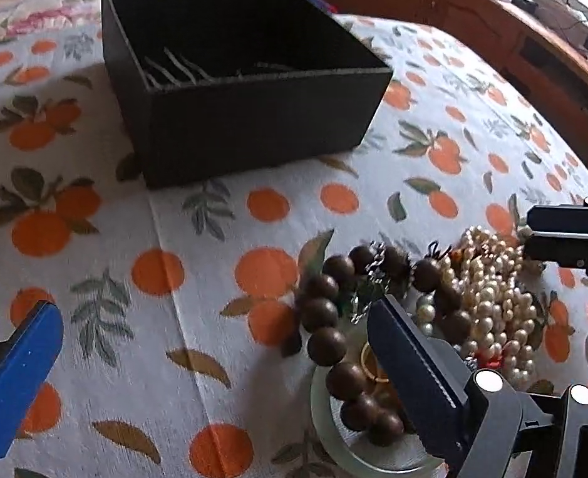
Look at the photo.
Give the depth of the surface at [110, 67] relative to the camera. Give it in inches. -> The distance between the lens and the surface at [110, 67] is 7.5 inches.
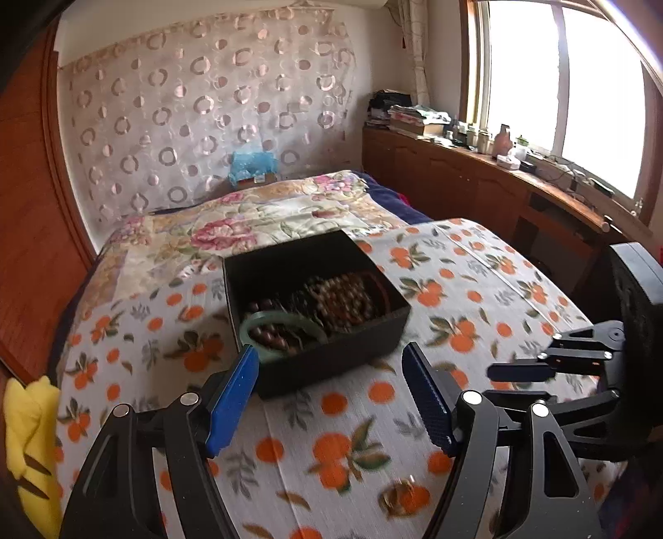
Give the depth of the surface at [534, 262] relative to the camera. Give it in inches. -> The distance between the lens and the surface at [534, 262] is 48.3 inches.
